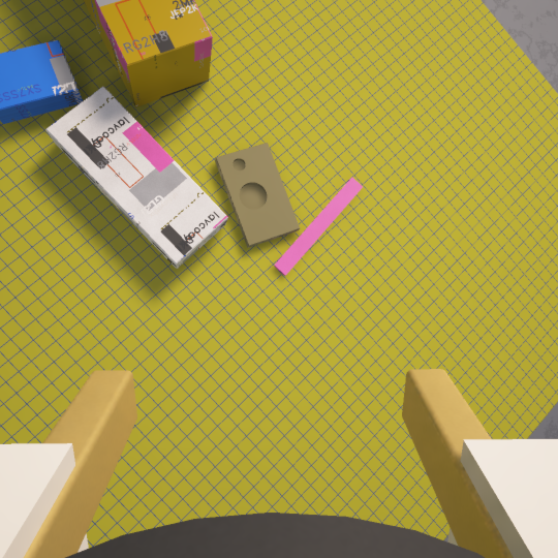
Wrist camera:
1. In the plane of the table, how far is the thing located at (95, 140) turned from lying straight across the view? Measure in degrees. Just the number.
45
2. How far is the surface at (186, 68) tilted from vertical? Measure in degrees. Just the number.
0
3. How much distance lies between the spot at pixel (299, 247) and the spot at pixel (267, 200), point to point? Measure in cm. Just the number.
4.7
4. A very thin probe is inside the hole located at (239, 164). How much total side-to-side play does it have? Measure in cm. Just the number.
1.1
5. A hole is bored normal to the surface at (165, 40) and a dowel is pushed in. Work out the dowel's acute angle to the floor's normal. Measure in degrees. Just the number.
0
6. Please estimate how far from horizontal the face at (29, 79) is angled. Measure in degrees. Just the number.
0
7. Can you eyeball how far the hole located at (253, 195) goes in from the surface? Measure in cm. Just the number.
0.4
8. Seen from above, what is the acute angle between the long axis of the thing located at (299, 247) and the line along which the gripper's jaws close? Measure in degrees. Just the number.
49
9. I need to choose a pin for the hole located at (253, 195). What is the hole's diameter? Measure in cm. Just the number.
2.3
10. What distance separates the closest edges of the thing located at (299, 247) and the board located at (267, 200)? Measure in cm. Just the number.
0.4
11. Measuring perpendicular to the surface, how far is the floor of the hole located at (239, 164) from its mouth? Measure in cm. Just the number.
0.3
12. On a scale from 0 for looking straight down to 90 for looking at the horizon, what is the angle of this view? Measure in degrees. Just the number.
13
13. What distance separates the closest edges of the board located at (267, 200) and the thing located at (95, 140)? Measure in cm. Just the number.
1.1
